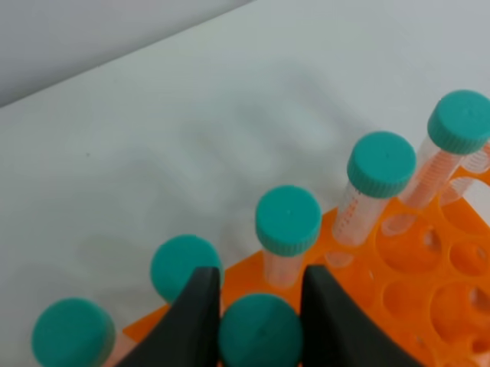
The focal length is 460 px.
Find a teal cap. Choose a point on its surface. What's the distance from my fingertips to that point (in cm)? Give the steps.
Where the fingertips would meet: pixel (261, 299), depth ~ 12.4 cm
Teal cap: pixel (261, 332), depth ~ 10.3 cm
Ahead = object depth - fingertip depth = 10.3 - 12.4 = -2.1 cm
Right of the fingertips ~ -0.1 cm
Down from the fingertips ~ 0.2 cm
Straight-line distance = sqrt(ahead**2 + right**2 + down**2) = sqrt((-2.1)**2 + (-0.1)**2 + 0.2**2) = 2.1 cm
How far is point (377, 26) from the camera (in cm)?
37.7
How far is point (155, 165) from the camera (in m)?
0.314
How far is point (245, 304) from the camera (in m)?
0.107
